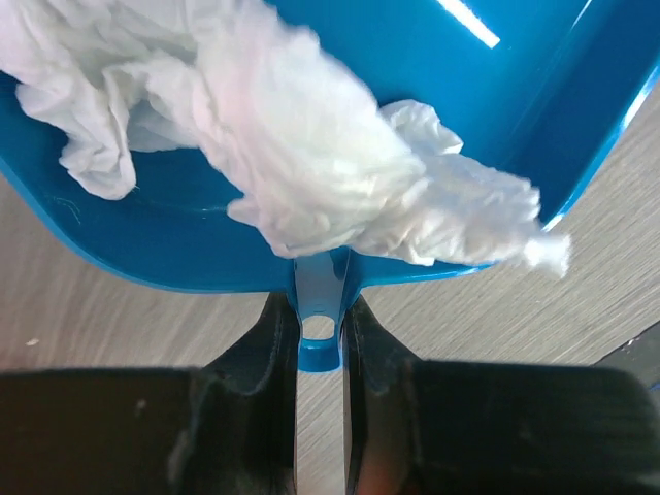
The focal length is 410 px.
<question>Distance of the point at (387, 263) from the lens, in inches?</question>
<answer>4 in</answer>
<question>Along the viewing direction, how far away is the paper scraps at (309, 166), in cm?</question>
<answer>8 cm</answer>
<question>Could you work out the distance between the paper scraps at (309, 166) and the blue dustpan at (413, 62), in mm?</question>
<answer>39 mm</answer>
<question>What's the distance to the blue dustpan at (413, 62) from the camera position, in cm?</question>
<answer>9 cm</answer>
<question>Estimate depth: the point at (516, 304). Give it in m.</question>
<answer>0.20 m</answer>
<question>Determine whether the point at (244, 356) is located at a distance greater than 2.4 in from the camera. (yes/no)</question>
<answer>yes</answer>
